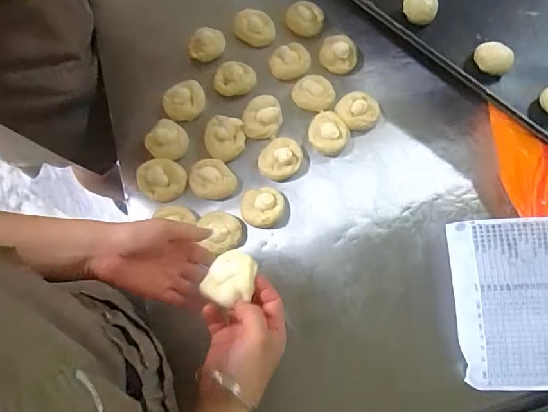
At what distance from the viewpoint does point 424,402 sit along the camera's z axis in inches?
20.23

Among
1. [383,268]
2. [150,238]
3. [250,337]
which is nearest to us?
[250,337]

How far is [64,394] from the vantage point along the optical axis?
0.236m

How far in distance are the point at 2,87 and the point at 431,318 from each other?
25.20 inches

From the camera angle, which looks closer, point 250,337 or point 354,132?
point 250,337

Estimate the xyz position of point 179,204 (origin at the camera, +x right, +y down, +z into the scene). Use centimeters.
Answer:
(-13.0, -0.2, 57.1)

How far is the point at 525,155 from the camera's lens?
0.521 m

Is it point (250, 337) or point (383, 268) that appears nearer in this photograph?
point (250, 337)

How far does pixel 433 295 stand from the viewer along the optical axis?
529 mm

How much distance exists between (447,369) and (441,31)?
477mm

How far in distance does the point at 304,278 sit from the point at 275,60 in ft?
1.065

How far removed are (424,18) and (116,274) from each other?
535mm

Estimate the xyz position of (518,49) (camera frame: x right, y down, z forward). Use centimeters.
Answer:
(36.1, -23.1, 57.3)

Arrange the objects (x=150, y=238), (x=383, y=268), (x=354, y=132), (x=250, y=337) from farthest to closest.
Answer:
(x=354, y=132), (x=383, y=268), (x=150, y=238), (x=250, y=337)

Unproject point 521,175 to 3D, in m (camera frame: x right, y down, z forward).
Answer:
(0.335, -0.041, 0.525)

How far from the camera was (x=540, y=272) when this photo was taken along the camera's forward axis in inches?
19.26

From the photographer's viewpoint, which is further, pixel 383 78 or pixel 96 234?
pixel 383 78

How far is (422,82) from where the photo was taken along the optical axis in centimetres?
63.0

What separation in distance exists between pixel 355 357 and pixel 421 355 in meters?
0.087

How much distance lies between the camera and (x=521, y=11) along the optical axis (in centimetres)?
59.6

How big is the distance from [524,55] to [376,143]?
25.1 cm

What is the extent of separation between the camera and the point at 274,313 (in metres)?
0.403

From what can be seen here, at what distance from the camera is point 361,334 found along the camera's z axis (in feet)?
1.759
